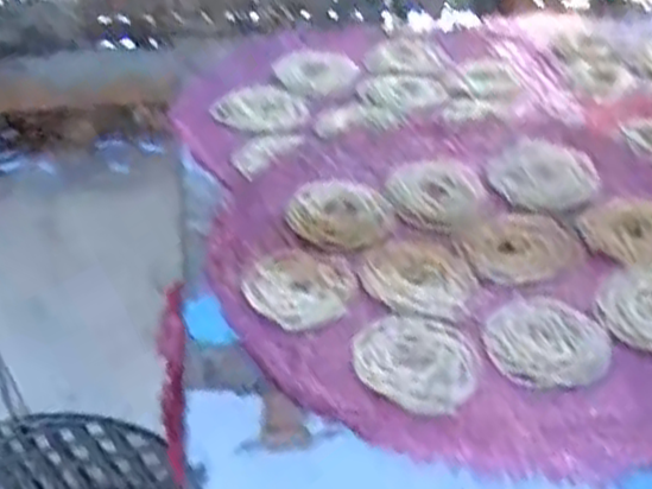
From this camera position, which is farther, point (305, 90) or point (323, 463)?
point (305, 90)

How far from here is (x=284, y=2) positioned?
1.132m

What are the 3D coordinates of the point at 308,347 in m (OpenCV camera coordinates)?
(-0.011, 0.062, 0.534)

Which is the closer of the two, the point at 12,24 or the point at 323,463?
the point at 323,463

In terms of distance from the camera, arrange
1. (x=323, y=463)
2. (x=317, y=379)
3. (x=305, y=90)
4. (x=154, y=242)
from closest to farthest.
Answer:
(x=323, y=463), (x=317, y=379), (x=305, y=90), (x=154, y=242)

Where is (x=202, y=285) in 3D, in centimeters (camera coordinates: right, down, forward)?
(-8.1, 2.7, 58.5)

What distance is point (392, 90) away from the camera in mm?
779

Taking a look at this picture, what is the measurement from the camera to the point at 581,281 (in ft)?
1.867

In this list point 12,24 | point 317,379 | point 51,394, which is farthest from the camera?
point 51,394

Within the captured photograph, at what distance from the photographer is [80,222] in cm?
118.7

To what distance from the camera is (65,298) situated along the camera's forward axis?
52.76 inches

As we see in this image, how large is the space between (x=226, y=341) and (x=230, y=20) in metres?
0.642

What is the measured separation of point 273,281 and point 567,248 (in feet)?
0.653

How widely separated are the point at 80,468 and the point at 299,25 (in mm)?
734

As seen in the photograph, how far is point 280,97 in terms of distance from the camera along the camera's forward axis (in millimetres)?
760

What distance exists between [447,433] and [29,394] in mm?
1145

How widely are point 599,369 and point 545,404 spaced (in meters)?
0.044

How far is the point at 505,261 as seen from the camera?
1.931ft

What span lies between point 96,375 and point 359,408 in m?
1.082

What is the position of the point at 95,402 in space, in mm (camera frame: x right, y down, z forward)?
(-393, 271, 1523)

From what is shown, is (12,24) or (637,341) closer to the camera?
(637,341)

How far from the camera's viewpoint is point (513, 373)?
51.1cm

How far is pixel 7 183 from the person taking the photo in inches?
42.88
